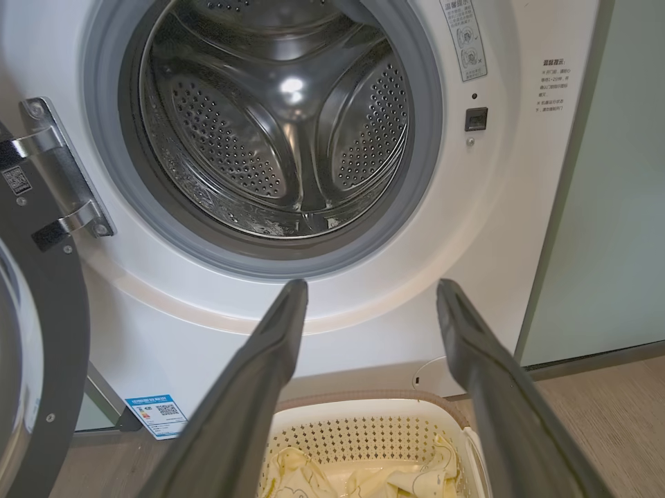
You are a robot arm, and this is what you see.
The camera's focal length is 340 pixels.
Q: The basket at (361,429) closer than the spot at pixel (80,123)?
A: Nope
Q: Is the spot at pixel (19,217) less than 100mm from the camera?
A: Nope
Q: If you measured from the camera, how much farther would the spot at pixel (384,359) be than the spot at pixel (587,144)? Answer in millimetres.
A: 178mm
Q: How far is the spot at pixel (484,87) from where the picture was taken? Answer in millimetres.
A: 308mm
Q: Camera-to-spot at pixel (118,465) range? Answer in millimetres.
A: 613mm
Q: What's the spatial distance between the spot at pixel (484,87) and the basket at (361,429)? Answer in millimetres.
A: 467mm
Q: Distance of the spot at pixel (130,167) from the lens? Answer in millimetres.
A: 349mm
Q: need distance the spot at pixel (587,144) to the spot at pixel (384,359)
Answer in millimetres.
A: 378mm
